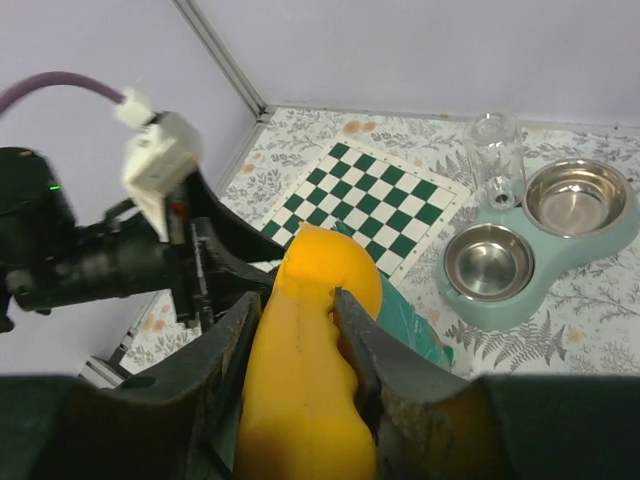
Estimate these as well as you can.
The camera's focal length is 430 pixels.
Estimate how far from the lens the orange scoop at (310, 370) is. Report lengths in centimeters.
Approx. 9.1 centimeters.
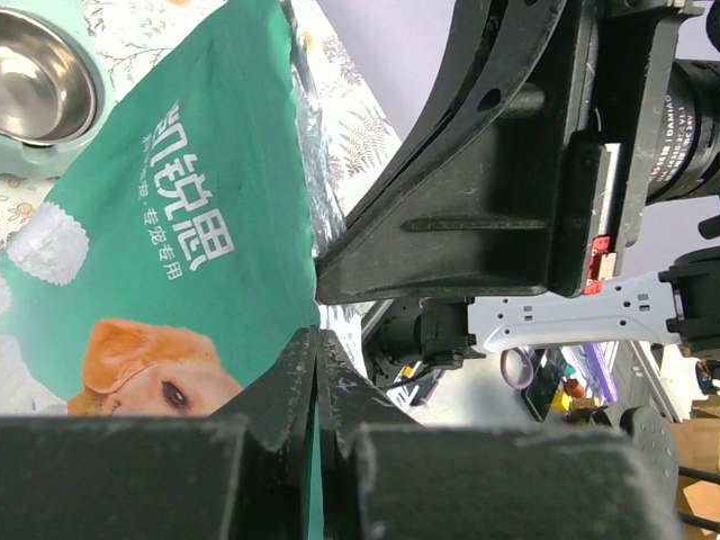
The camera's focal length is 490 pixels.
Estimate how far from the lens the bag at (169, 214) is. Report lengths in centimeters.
Approx. 16.7 centimeters.
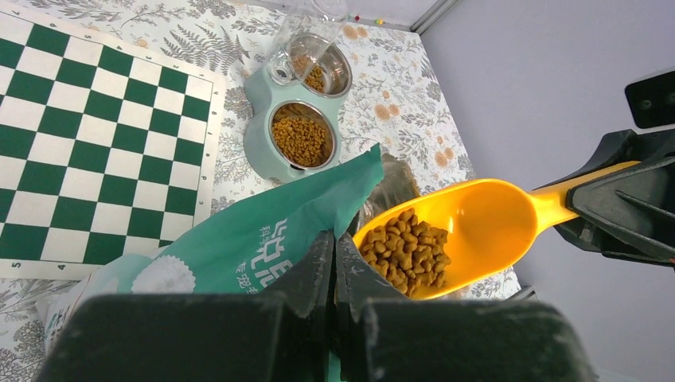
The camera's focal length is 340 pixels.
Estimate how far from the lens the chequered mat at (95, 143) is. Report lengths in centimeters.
Approx. 42.6 centimeters.
